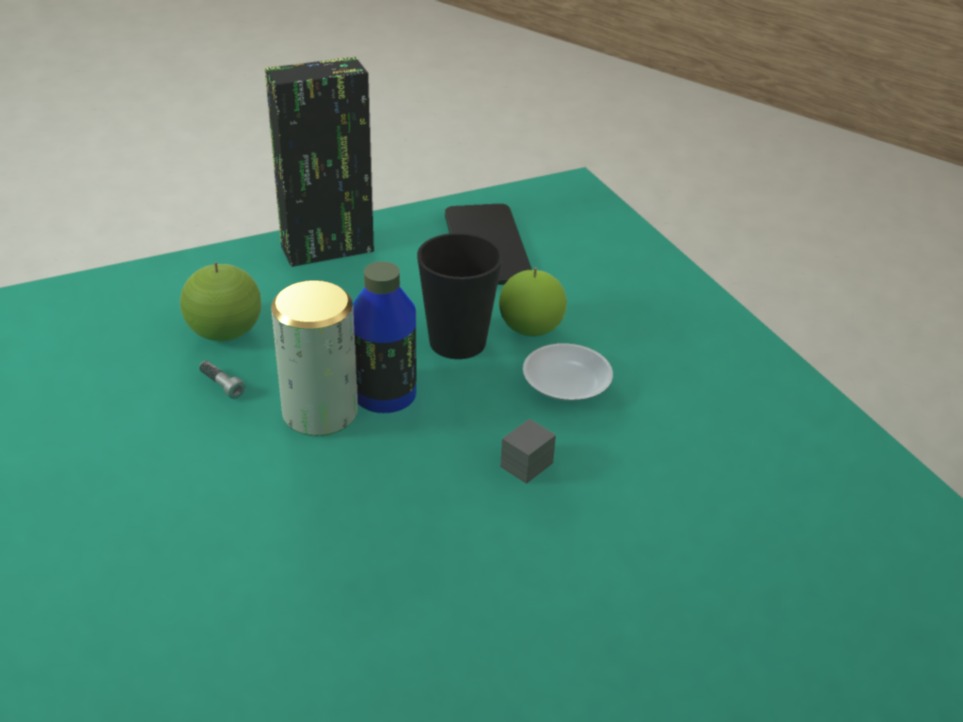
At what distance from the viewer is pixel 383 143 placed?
3213 millimetres

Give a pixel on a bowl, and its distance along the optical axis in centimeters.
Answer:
(567, 371), 102.3 centimeters

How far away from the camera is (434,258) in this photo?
1029mm

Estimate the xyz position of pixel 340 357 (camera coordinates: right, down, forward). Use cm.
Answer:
(-11.6, -0.3, 90.3)

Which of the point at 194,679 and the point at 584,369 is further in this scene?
the point at 584,369

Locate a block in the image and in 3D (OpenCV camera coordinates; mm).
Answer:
(528, 450), at (38, 73, 893)

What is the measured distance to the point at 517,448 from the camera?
0.895 meters

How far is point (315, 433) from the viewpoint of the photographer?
94.0 cm

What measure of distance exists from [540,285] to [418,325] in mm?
131

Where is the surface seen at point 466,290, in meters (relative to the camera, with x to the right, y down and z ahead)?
(-0.013, -0.063, 0.979)

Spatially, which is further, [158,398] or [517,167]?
[517,167]

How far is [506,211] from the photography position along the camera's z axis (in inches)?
49.05

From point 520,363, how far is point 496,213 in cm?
26.5

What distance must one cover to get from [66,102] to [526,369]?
2811mm

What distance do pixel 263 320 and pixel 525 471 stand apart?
0.333 metres

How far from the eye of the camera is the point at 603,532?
86.8 centimetres

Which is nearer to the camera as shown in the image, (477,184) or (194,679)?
(194,679)

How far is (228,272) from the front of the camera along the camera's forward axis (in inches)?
40.18

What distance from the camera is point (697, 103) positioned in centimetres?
350.3
